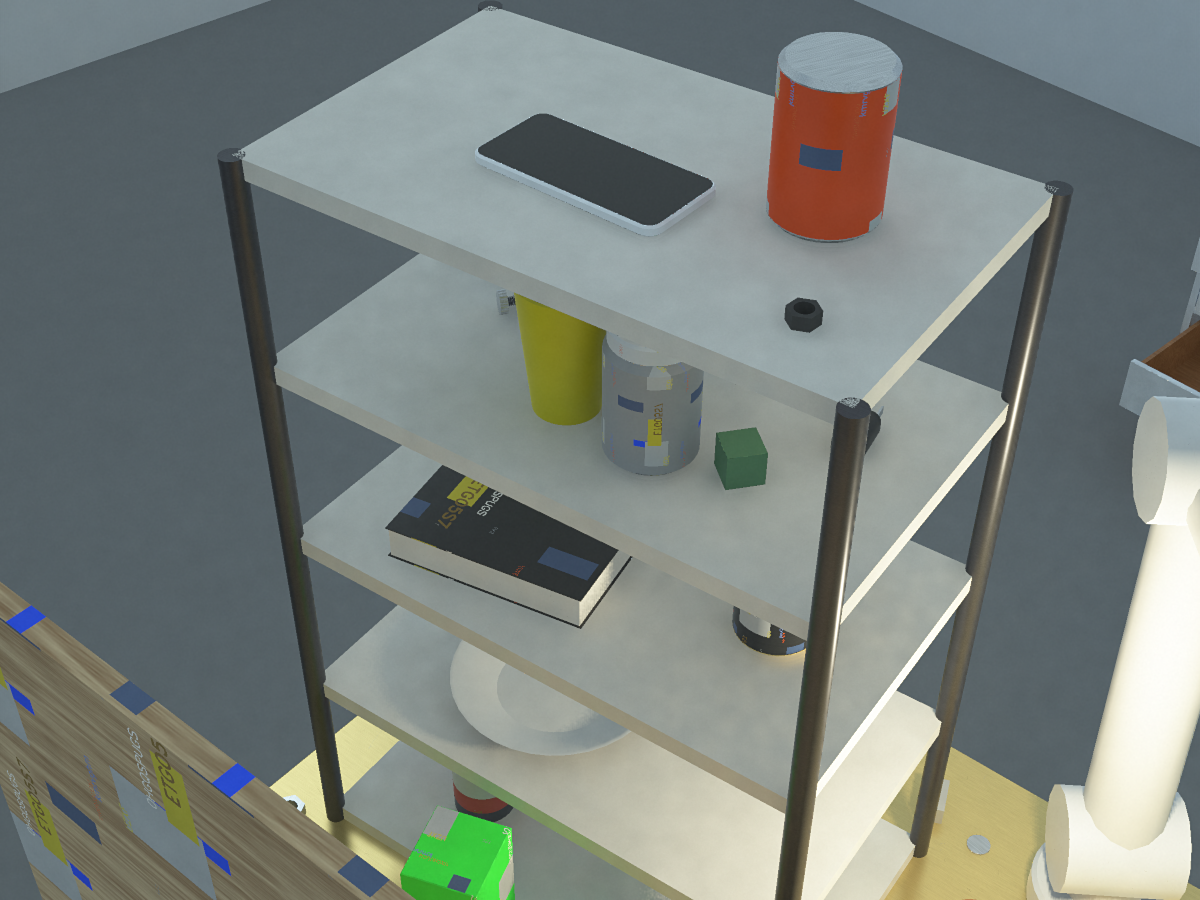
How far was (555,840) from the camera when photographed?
151.7cm

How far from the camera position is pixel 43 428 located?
3.187 m

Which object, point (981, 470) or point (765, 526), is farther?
point (981, 470)

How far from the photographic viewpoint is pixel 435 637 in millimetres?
1475

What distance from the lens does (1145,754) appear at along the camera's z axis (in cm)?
131.9

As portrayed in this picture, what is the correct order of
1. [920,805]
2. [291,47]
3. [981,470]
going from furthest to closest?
1. [291,47]
2. [981,470]
3. [920,805]

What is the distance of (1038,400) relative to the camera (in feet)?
10.722

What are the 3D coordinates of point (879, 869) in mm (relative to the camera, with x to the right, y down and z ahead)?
(255, 383, 1494)

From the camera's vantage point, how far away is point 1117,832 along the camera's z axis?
137.2 centimetres

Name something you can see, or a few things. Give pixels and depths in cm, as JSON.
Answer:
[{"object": "book", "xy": [504, 548], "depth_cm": 126.8}, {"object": "can", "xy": [832, 136], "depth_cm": 96.7}]

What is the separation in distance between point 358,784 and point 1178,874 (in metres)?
0.744

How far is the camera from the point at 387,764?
5.196 feet

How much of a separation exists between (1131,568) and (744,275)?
2117 mm

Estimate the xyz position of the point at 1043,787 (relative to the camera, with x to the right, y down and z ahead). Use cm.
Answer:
(68.6, 52.2, 252.9)

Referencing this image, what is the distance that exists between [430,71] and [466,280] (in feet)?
0.576

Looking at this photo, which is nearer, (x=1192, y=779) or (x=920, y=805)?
(x=920, y=805)

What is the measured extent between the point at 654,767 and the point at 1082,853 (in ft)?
1.216

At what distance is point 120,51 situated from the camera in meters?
4.409
